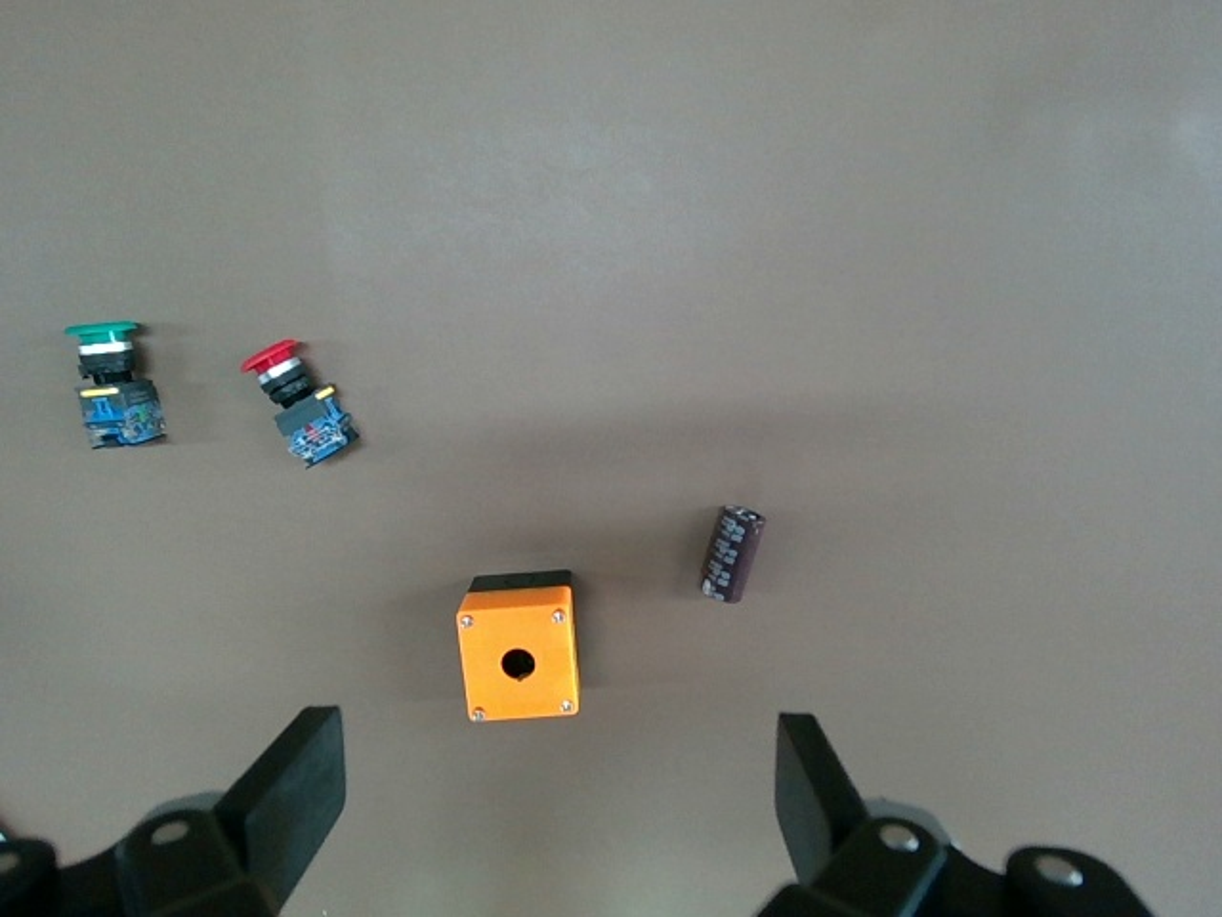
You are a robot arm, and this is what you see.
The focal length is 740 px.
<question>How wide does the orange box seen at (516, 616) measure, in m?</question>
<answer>Something like 0.073 metres.</answer>
